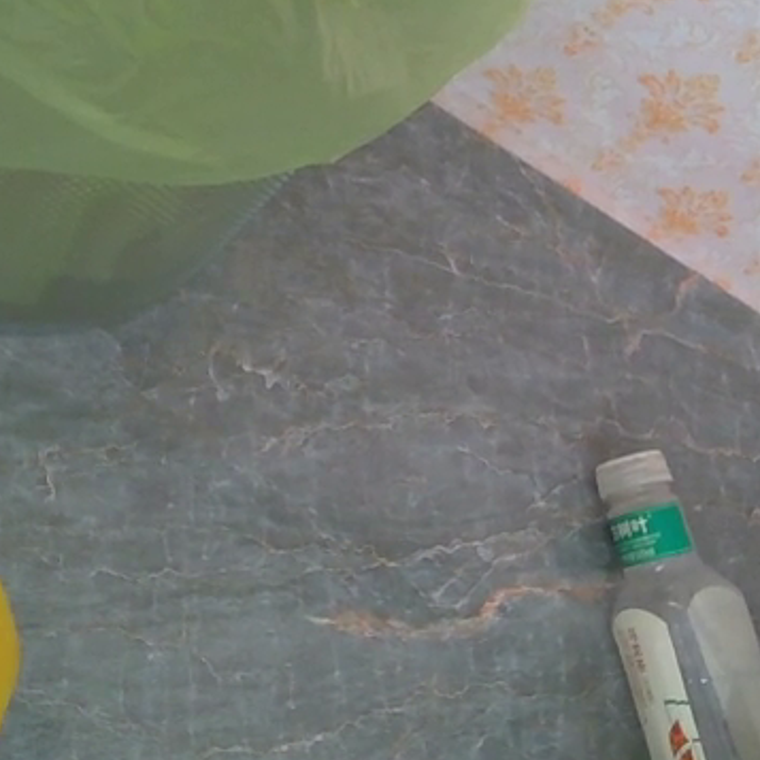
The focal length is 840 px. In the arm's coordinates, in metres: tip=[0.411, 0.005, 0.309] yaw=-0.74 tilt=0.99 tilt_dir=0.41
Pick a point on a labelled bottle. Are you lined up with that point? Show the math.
Labelled bottle: at (718, 741)
Going straight down, the gripper lands at: (45, 663)
Error right in the picture ≈ 0.299 m
Error up in the picture ≈ -0.034 m
Picture right, in the arm's axes = (cos(yaw), sin(yaw)) = (cos(-0.74), sin(-0.74)) = (0.738, -0.674)
Picture up, in the arm's axes = (-sin(yaw), cos(yaw)) = (0.674, 0.738)
Move = error right * picture right + error up * picture up = 0.299 * (0.738, -0.674) + (-0.034) * (0.674, 0.738) = (0.198, -0.227) m
New position = tip + move = (0.411, 0.005) + (0.198, -0.227) = (0.609, -0.222) m
Length of the move = sqrt(0.198^2 + (-0.227)^2) = 0.301 m
Lined up (within 0.02 m)? 0.301 >= 0.02, so no
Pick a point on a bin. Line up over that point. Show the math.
Bin: at (37, 73)
Going straight down, the gripper lands at: (45, 663)
Error right in the picture ≈ -0.050 m
Error up in the picture ≈ 0.101 m
Picture right, in the arm's axes = (cos(yaw), sin(yaw)) = (cos(-0.74), sin(-0.74)) = (0.738, -0.674)
Picture up, in the arm's axes = (-sin(yaw), cos(yaw)) = (0.674, 0.738)
Move = error right * picture right + error up * picture up = -0.050 * (0.738, -0.674) + 0.101 * (0.674, 0.738) = (0.031, 0.108) m
New position = tip + move = (0.411, 0.005) + (0.031, 0.108) = (0.442, 0.113) m
Length of the move = sqrt(0.031^2 + 0.108^2) = 0.112 m
Lined up before the move (within 0.02 m)? 0.112 >= 0.02, so no
